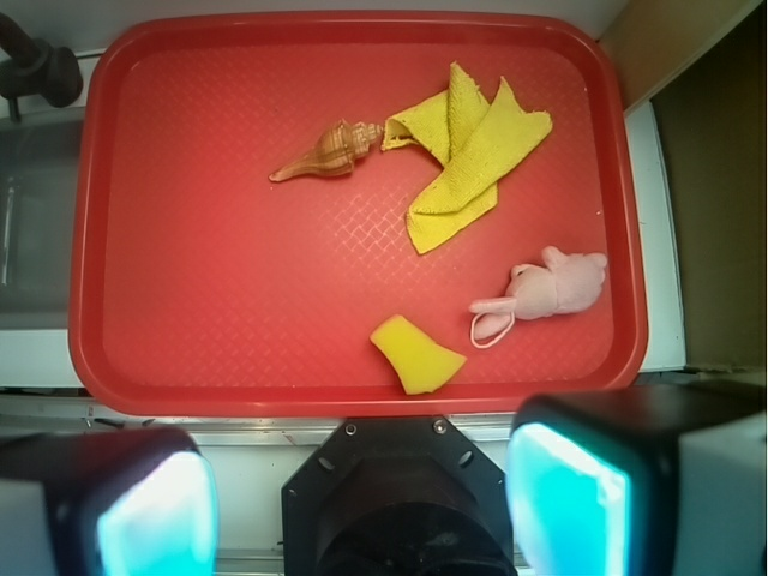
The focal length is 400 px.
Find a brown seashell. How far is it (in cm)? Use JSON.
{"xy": [329, 151], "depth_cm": 26.7}
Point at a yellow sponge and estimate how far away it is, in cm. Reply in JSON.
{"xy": [417, 357], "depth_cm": 26.1}
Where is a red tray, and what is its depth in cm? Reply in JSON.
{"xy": [90, 240], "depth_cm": 26.4}
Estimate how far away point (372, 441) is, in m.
0.250
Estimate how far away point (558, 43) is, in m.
0.300
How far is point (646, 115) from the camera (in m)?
0.313
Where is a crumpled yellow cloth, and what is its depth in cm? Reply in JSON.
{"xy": [469, 151], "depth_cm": 27.5}
